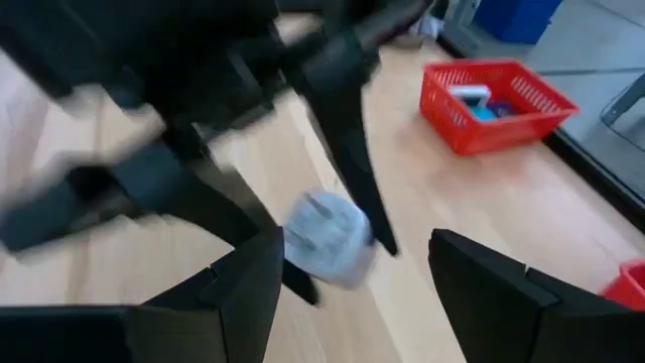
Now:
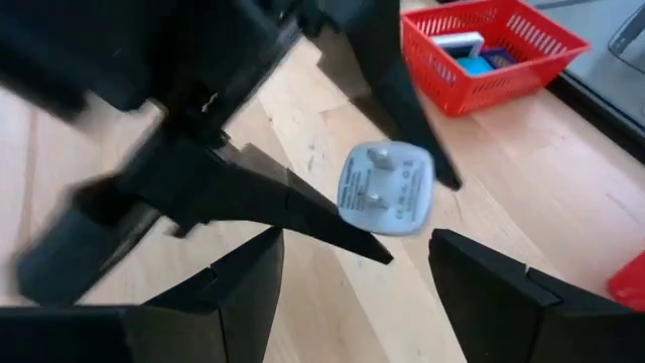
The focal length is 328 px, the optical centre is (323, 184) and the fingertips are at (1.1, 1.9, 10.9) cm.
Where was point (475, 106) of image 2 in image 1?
[480, 148]
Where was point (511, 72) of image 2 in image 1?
[513, 122]
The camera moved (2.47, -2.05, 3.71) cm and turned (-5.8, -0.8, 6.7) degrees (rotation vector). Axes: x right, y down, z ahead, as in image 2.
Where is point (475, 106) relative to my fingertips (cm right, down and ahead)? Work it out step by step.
In image 1: (480, 148)
Lens distortion: small
With the camera's turn undone = (480, 148) rotated by (5.8, 0.8, -6.7) degrees = (481, 95)
Parallax in y = 95 − 106 = -11 px
Pixels from centre = 95 − 184 = -89 px
Depth = (focal length × move down − pixels from centre × move ahead) / parallax = (328 × (-2.05) − (-89) × 3.71) / (-11) = (-672.4 − (-330.19)) / (-11) = -342.21 / (-11) = 31.1 cm
Right of the camera = (x − centre x) × depth / focal length = (475 − 323) × 31.1 / 328 = 14.4 cm
Down from the camera = (y − centre y) × depth / focal length = (106 − 184) × 31.1 / 328 = -7.4 cm
From the fingertips = (right, down, depth) − fingertips = (14.4, -7.4, 31.1) − (1.1, 1.9, 10.9) = (13.3, -9.3, 20.2) cm
Between the fingers? no
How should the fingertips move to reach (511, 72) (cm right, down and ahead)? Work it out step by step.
In image 1: (513, 122)
Lens distortion: small
With the camera's turn undone = (513, 122) rotated by (5.8, 0.8, -6.7) degrees = (514, 63)
Parallax in y = 63 − 72 = -9 px, too small to triangulate
Estimated depth ≈ 28.5 cm
Right of the camera ≈ 16.5 cm
Down from the camera ≈ -9.9 cm
From the fingertips = (right, down, depth) − fingertips = (16.5, -9.9, 28.5) − (1.1, 1.9, 10.9) = (15.4, -11.8, 17.6) cm
Between the fingers? no
